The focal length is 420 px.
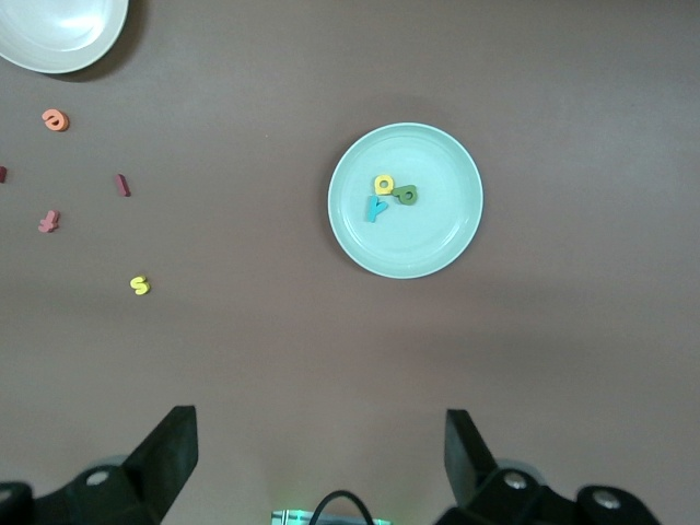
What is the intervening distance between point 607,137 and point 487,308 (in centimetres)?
27.6

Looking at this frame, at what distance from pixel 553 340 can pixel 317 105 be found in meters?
0.466

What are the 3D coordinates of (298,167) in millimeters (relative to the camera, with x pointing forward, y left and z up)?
(555, 72, 126)

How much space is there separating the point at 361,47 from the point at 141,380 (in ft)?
1.828

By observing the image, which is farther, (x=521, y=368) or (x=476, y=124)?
(x=521, y=368)

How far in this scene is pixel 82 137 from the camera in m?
0.544

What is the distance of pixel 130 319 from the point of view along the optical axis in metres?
0.603

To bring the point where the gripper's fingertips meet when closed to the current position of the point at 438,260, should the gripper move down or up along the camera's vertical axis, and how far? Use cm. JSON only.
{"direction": "up", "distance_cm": 6.4}

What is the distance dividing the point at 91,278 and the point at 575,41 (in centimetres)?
71.4

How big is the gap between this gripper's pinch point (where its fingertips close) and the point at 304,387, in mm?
484

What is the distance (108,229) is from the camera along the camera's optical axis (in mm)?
572

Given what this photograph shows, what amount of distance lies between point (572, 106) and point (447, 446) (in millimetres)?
539

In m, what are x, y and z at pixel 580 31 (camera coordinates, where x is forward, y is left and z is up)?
(0.521, -0.283, 0.290)

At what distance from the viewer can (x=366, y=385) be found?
0.627 m

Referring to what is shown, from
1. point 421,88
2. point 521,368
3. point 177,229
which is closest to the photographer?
point 421,88

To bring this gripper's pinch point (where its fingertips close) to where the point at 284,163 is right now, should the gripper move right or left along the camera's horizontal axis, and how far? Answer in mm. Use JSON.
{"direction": "left", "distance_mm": 78}

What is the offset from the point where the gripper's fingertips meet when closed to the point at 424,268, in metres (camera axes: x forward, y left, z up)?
(0.406, -0.108, 0.054)

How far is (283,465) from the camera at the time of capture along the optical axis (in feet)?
2.160

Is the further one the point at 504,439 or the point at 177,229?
the point at 504,439

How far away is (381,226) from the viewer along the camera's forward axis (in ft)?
1.866

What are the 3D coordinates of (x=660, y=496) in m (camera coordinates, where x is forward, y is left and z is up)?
(0.670, -0.490, -0.370)

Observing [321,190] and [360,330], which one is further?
[360,330]

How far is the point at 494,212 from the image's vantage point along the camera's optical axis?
0.571 meters

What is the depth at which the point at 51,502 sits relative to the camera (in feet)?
0.340

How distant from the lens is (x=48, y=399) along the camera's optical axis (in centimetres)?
63.1

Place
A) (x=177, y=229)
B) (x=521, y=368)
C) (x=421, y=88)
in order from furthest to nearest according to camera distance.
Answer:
1. (x=521, y=368)
2. (x=177, y=229)
3. (x=421, y=88)

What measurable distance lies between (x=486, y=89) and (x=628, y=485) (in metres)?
0.647
